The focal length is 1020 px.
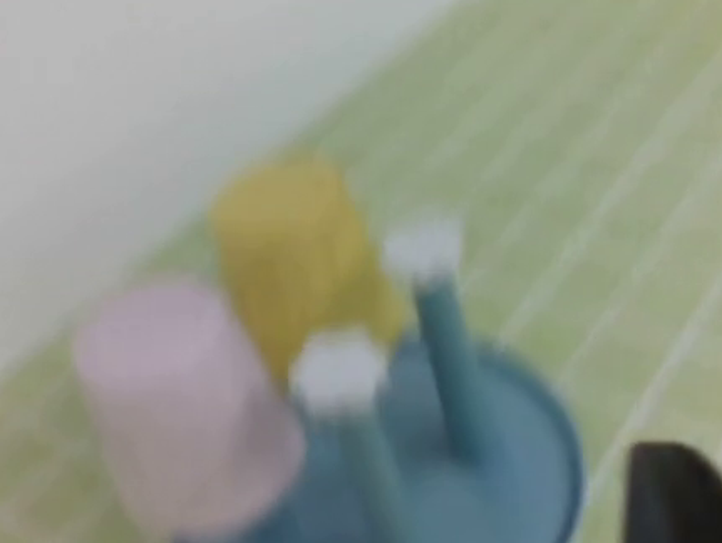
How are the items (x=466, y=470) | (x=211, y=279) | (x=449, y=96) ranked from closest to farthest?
(x=466, y=470)
(x=211, y=279)
(x=449, y=96)

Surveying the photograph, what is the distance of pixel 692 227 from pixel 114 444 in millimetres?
362

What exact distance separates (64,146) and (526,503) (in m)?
0.316

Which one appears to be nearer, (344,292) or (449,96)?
(344,292)

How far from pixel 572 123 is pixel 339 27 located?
179mm

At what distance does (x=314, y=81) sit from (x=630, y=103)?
0.222 metres

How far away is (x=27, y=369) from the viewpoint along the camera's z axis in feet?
1.954

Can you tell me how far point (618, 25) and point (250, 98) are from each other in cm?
30.5

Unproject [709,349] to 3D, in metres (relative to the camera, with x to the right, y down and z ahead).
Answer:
(0.174, 0.039, 0.511)

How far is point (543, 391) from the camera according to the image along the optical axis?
50.3 cm

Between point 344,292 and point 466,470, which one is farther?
point 466,470

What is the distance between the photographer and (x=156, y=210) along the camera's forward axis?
2.103 feet

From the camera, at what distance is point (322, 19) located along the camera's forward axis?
0.711 m

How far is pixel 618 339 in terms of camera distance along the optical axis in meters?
0.528

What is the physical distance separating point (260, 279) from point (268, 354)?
3.4cm

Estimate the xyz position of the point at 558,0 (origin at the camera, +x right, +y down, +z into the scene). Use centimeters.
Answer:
(16.3, -22.4, 84.0)

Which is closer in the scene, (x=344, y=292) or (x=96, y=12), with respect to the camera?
(x=344, y=292)

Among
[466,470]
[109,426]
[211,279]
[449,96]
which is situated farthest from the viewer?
[449,96]

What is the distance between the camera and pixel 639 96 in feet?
2.314

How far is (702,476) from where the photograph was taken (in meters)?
0.101

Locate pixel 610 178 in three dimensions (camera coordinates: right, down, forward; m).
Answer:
(0.157, -0.059, 0.639)

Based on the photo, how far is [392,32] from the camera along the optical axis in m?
0.784

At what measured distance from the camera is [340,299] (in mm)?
418
